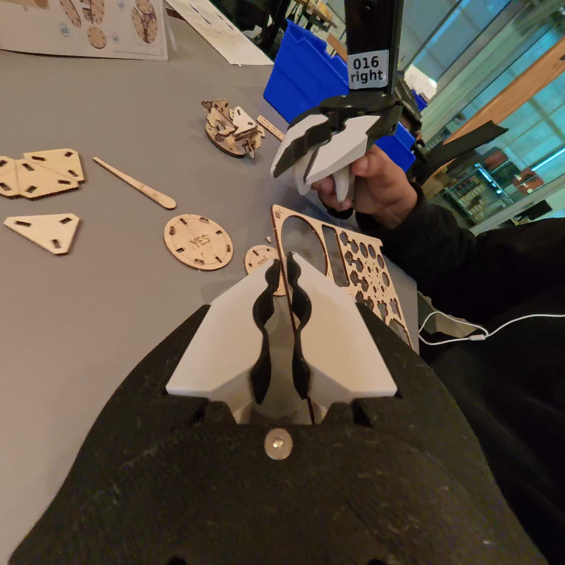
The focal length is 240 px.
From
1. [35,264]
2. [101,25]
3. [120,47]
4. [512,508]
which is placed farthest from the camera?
[120,47]

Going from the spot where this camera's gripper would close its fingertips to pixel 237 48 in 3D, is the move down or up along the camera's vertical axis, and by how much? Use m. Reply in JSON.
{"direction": "up", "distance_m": 0.459}

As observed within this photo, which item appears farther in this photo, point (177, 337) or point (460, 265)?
point (460, 265)

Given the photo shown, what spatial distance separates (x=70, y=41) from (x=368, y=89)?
27.5 centimetres

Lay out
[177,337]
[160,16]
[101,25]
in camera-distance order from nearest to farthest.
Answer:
[177,337], [101,25], [160,16]

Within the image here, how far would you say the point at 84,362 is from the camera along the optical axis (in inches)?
4.52

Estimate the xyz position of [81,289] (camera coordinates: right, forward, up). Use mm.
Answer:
(-109, 129, -4)

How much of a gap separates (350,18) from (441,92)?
257.24 inches

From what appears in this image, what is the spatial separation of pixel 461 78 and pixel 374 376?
6.840 metres

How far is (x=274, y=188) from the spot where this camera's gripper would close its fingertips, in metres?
0.174

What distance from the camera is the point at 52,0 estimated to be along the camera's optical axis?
0.608 feet

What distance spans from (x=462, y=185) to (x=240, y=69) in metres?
5.693

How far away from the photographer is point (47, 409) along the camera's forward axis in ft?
0.330

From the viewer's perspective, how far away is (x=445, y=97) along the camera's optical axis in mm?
4622

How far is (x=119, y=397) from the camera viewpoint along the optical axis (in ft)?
0.205

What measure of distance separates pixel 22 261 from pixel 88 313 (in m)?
0.041

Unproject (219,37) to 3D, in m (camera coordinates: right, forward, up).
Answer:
(-0.120, 0.454, 0.470)

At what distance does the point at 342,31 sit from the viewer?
446.8 centimetres

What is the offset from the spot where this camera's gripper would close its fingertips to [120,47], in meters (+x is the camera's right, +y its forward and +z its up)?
(-0.167, 0.092, 0.227)

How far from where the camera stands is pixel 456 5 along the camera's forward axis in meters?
4.380

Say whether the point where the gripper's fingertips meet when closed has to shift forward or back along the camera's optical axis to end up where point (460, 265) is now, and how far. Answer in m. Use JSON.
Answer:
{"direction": "forward", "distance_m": 0.193}

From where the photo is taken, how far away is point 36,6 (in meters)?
0.179

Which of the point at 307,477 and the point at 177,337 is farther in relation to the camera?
the point at 177,337

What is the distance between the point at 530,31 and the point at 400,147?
20.509ft

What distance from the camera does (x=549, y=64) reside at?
1767 mm

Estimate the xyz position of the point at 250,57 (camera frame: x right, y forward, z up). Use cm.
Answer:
(-6.7, 49.7, 47.2)
